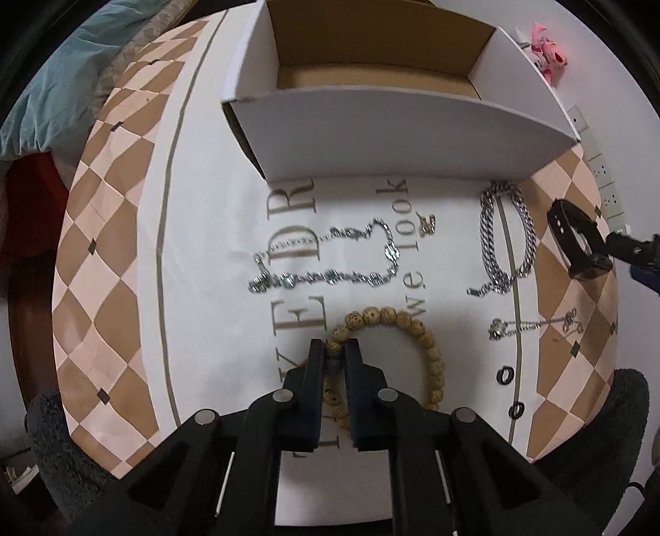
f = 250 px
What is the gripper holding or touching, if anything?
A beaded bracelet

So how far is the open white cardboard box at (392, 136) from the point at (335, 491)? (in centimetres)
20.2 cm.

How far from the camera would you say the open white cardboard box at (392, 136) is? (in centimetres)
10.0 cm.

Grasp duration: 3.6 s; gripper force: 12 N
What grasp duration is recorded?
3.6 s

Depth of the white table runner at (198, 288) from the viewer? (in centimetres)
13.1 cm.

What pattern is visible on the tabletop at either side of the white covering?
A brown and cream checkered pattern

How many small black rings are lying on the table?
There are two small black rings on the table.

